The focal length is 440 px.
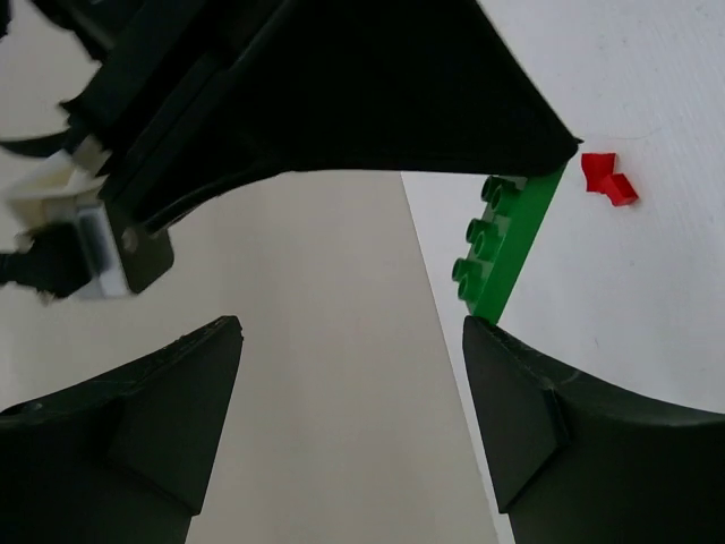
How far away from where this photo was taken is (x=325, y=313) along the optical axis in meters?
0.583

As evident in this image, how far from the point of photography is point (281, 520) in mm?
507

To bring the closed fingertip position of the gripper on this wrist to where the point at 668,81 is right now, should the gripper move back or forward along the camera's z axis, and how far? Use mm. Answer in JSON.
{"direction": "forward", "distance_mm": 144}

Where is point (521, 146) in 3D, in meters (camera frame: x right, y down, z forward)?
(0.042, -0.035, 0.118)

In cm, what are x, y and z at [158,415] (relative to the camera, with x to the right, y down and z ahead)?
(-4.4, 2.9, 9.3)

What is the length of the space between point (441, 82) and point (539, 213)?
0.163ft

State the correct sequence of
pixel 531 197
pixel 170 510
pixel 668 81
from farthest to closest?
pixel 668 81
pixel 531 197
pixel 170 510

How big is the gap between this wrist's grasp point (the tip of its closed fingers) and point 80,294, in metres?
0.094

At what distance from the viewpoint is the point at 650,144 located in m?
0.312

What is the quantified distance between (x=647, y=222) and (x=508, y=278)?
249 mm

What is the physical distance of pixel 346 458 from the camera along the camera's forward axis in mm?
547

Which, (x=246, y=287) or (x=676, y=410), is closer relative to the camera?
(x=676, y=410)

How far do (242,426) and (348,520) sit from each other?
6.73 inches

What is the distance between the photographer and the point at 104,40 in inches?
4.33

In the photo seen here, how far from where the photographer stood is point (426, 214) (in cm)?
63.7

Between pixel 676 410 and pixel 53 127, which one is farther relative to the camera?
pixel 53 127

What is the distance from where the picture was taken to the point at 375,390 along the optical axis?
0.580m

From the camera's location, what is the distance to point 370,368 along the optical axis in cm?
58.4

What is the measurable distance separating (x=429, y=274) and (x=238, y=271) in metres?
0.272

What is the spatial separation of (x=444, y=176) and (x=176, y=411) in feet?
1.708

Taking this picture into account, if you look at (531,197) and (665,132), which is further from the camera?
(665,132)

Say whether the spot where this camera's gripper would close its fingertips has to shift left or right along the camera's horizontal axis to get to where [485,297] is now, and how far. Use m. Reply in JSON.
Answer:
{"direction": "right", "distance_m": 0.045}

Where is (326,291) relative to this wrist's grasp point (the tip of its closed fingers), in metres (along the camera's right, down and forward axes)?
(-0.046, 0.002, 0.441)

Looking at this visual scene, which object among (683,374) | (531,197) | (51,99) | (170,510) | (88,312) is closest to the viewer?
(170,510)

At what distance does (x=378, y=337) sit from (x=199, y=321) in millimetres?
229

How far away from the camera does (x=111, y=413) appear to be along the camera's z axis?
0.076 metres

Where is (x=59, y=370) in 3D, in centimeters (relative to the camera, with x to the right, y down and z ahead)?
(-33.1, 9.9, 47.4)
